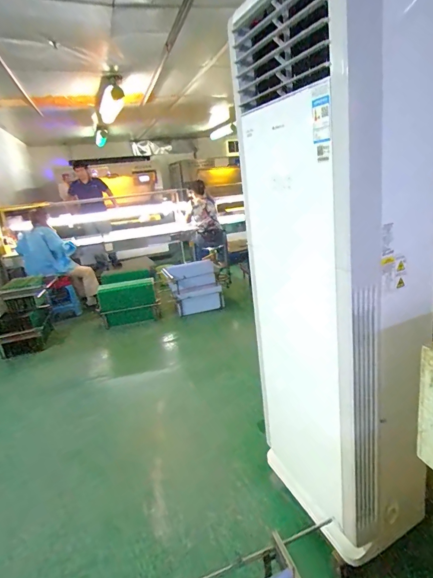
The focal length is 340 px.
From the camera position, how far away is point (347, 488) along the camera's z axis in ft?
3.964

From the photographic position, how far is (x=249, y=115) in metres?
1.219

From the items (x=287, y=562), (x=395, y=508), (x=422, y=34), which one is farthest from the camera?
(x=395, y=508)

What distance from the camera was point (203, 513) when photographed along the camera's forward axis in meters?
1.612

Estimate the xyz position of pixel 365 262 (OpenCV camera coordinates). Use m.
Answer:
(0.430, -0.079, 0.959)

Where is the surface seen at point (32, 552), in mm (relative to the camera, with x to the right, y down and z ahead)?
(-750, 1070, 1543)

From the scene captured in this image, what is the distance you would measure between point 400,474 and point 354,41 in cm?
140.8

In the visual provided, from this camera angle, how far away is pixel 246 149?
4.275ft

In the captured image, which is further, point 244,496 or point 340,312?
point 244,496

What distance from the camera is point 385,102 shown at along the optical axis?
85.9 centimetres

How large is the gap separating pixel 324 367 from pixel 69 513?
135.5 centimetres

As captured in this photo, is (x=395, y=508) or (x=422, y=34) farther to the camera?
(x=395, y=508)

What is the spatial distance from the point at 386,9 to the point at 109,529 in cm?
210.0

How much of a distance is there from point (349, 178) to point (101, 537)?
171.3 cm

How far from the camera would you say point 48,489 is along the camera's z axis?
1.816 meters

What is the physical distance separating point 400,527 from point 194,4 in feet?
10.057

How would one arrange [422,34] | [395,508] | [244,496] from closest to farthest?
1. [422,34]
2. [395,508]
3. [244,496]

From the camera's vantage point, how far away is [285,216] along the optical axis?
1370 millimetres

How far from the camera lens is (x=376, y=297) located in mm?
997

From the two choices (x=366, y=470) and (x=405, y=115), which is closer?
(x=405, y=115)

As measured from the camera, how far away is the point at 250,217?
4.549ft

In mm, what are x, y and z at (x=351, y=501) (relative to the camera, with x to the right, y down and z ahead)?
(471, 726, 1224)

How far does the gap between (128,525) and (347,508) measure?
961mm
